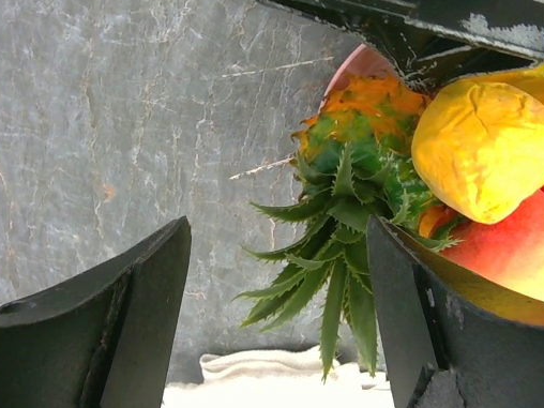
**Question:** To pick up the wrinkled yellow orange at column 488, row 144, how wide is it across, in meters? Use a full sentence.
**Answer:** A gripper closing on the wrinkled yellow orange at column 488, row 144 needs an opening of about 0.056 meters.

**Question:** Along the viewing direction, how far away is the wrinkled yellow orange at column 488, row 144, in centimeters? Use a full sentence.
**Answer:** The z-distance from the camera to the wrinkled yellow orange at column 488, row 144 is 16.7 centimeters.

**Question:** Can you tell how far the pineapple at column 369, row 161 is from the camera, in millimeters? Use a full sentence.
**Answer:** The estimated depth of the pineapple at column 369, row 161 from the camera is 224 millimeters.

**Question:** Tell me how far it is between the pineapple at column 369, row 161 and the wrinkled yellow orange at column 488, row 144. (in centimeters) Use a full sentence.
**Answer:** From the pineapple at column 369, row 161 to the wrinkled yellow orange at column 488, row 144 it is 6.8 centimeters.

